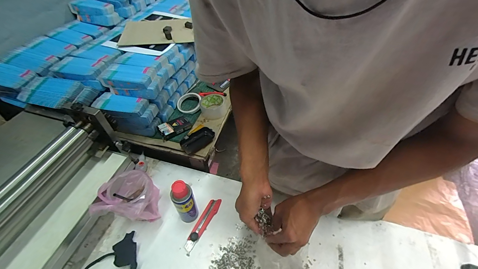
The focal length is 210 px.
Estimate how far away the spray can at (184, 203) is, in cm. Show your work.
Edge pixels: (177, 180), (190, 222)
Physical span across the view: about 11.4 cm
Span in pixels = sqrt((190 - 177)^2 + (222 - 180)^2) = 44 px
Distance = focal length * physical span / span in pixels = 210 * 11.4 / 44 = 54.4 cm
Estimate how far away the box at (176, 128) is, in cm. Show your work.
Edge pixels: (160, 134), (189, 121)
Physical span across the view: about 10.4 cm
Span in pixels = sqrt((189 - 160)^2 + (134 - 121)^2) = 32 px
Distance = focal length * physical span / span in pixels = 210 * 10.4 / 32 = 68.2 cm
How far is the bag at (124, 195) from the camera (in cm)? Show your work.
Edge pixels: (88, 209), (158, 209)
Physical span across the view: about 17.9 cm
Span in pixels = 158 - 88 = 70 px
Distance = focal length * physical span / span in pixels = 210 * 17.9 / 70 = 53.7 cm
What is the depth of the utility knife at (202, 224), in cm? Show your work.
Edge pixels: (221, 199), (186, 254)
Physical span across the view: about 18.1 cm
Span in pixels = sqrt((221 - 186)^2 + (254 - 199)^2) = 65 px
Distance = focal length * physical span / span in pixels = 210 * 18.1 / 65 = 58.5 cm
